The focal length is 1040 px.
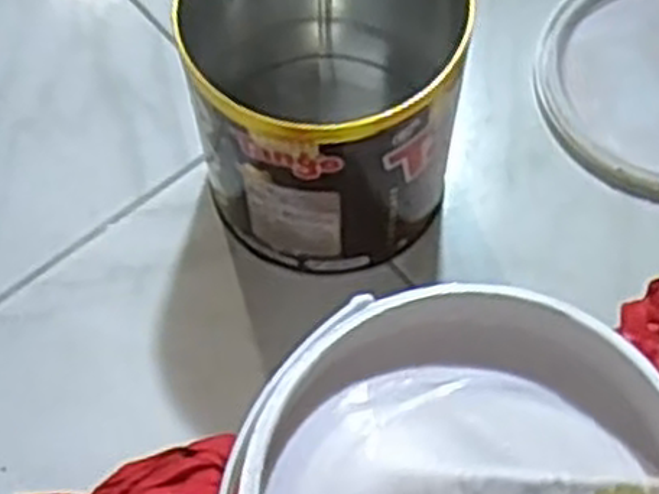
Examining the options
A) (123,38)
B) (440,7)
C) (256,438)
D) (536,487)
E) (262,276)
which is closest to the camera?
(536,487)

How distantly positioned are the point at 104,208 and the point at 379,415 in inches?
11.98

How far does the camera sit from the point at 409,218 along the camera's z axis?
0.63 m

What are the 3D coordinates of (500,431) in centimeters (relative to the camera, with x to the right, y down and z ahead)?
(7.0, 7.6, 42.3)

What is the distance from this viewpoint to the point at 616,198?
2.193 ft

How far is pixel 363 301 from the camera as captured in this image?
1.421 feet

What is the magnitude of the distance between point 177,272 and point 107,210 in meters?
0.06

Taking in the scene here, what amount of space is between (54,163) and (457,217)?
0.26 metres

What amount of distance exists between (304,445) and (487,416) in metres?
0.08

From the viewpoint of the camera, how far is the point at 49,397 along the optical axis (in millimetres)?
609

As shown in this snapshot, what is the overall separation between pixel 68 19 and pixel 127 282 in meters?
0.21

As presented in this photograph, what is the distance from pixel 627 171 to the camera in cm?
66.3

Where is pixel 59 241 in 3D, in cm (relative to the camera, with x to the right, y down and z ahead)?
(-16.7, -0.3, 65.6)

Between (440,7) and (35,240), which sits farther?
(35,240)

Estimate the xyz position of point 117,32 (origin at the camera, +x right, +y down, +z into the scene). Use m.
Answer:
(-0.145, -0.146, 0.733)

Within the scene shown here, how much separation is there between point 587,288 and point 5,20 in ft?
1.42

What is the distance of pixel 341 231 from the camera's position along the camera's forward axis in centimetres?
60.2

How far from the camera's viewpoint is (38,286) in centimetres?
64.0

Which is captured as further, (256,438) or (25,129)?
(25,129)

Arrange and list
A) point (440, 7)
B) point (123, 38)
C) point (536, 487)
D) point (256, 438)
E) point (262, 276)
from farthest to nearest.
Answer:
point (123, 38), point (262, 276), point (440, 7), point (256, 438), point (536, 487)

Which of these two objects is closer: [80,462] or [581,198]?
[80,462]

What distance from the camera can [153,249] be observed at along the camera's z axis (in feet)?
2.14

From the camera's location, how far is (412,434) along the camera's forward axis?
1.393ft
